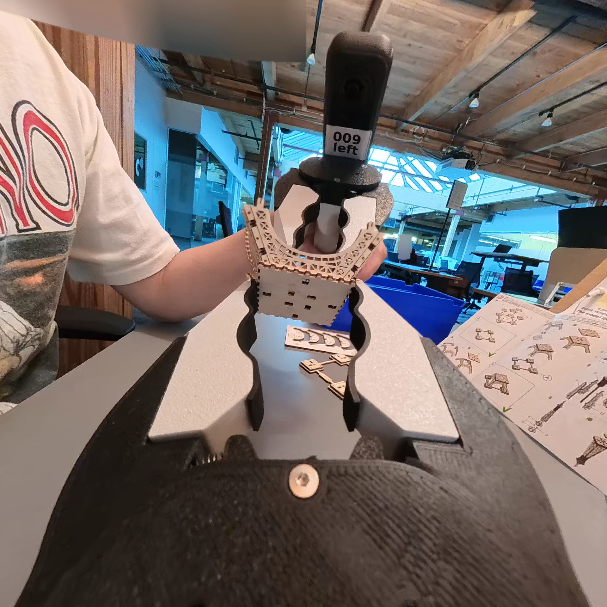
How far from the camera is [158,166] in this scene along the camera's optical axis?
4.768 m

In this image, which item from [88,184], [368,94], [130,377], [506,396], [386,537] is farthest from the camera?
[506,396]

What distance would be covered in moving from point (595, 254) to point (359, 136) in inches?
77.51

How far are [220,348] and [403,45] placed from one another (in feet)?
15.461

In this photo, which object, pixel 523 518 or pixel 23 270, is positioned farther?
pixel 23 270

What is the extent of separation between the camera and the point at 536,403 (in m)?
0.304

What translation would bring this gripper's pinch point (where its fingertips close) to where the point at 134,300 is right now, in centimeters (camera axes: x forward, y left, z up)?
(20.3, 23.6, -1.1)

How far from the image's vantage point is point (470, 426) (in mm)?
63

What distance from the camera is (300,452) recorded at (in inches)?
8.20

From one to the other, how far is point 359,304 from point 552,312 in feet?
1.433

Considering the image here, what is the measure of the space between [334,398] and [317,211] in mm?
203

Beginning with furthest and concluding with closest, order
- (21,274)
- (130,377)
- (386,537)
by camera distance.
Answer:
(130,377)
(21,274)
(386,537)

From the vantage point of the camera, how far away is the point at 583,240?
1470 millimetres

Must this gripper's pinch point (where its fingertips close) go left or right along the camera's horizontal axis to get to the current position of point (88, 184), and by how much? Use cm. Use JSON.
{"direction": "left", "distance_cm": 23.9}

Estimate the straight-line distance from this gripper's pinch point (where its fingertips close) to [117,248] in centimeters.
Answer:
28.5

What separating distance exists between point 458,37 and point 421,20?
0.500 m

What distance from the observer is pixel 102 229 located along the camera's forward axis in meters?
0.298

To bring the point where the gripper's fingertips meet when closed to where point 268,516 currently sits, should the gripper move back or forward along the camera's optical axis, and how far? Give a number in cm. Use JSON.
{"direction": "back", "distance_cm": 10.8}

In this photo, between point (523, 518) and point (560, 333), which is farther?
point (560, 333)

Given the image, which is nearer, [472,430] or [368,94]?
[472,430]

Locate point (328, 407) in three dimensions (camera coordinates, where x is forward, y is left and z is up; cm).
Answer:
(27.3, -2.7, -11.1)

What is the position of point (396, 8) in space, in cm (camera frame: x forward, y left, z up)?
(275.6, -100.8, 319.8)

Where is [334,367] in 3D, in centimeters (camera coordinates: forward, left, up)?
(35.9, -4.3, -9.0)

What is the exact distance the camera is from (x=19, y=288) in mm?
210

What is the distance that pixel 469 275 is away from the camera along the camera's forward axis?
12.734ft

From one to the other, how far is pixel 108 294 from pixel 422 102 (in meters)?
5.076

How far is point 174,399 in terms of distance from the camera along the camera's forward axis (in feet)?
0.227
